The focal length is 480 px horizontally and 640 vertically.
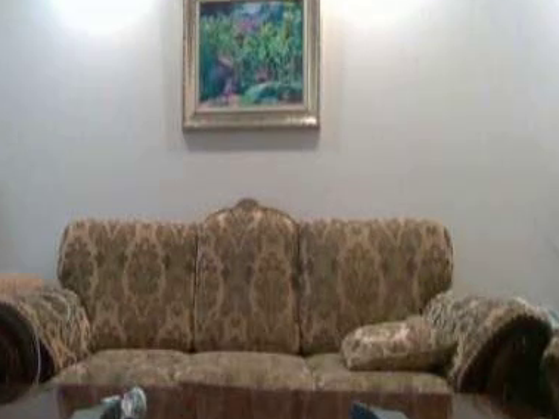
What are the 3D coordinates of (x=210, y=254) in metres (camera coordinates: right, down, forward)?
(-0.368, 0.175, 2.483)

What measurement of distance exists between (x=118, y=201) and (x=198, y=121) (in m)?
0.591

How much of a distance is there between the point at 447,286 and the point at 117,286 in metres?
1.664

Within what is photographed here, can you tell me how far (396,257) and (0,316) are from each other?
6.042 feet

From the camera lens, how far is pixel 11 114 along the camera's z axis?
9.005 ft

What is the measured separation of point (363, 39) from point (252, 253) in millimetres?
1144

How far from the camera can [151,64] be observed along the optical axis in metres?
2.808

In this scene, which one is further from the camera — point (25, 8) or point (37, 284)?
point (25, 8)

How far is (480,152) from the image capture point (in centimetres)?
286.2

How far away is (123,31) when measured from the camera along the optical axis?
2.808 m

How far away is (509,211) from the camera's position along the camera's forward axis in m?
2.850

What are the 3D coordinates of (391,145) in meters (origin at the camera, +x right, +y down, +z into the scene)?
(0.620, -0.269, 2.849)

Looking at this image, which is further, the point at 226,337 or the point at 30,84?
the point at 30,84

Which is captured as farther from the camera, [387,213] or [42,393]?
[387,213]

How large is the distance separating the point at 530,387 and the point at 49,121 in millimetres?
2625

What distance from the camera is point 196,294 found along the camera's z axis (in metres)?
2.426

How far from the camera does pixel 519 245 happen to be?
2.842m

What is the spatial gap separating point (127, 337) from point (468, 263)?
1.897m

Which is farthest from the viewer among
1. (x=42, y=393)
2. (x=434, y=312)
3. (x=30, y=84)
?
(x=30, y=84)

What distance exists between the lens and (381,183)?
2837 mm

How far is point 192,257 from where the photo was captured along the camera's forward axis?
2.479 m

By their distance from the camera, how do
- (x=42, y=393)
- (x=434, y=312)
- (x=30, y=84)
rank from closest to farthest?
1. (x=42, y=393)
2. (x=434, y=312)
3. (x=30, y=84)

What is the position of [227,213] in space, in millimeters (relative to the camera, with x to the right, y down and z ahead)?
(-283, 13, 2565)
